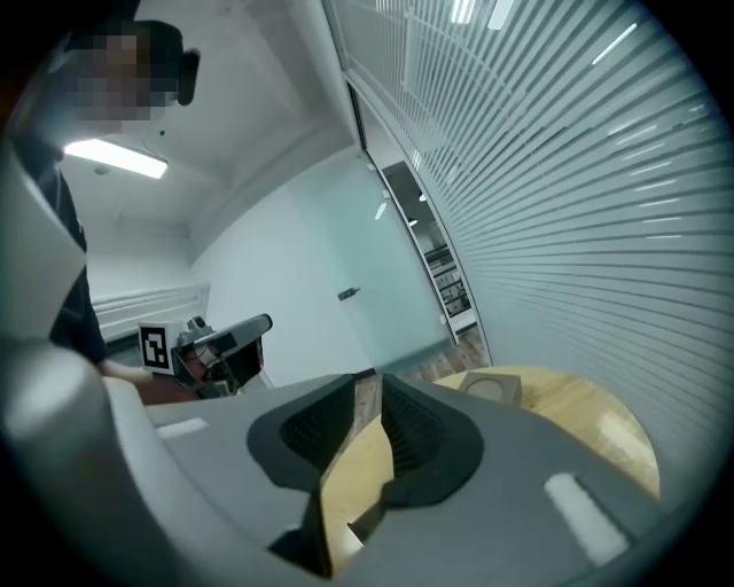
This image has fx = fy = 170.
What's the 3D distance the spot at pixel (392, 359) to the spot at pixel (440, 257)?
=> ~1.25 metres
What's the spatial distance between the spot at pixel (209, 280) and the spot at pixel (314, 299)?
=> ~1.80 metres
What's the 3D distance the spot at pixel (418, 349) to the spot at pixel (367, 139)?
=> ~2.42 metres
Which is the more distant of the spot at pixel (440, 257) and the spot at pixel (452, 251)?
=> the spot at pixel (440, 257)
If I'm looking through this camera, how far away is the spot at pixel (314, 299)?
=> ~1.78 metres
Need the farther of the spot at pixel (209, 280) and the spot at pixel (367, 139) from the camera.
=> the spot at pixel (209, 280)
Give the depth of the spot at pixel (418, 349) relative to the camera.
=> ~1.71 metres
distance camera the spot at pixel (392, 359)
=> ~1.75 metres
